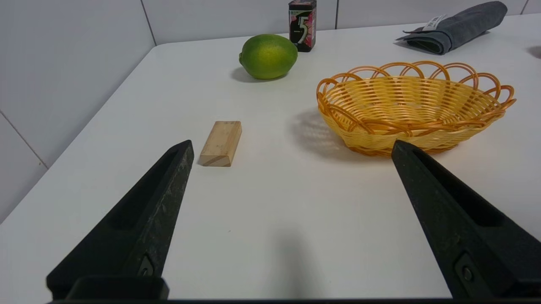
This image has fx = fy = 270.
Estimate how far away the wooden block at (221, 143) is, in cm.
28.8
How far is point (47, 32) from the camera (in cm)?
32.2
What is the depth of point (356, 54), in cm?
47.8
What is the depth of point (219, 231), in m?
0.22
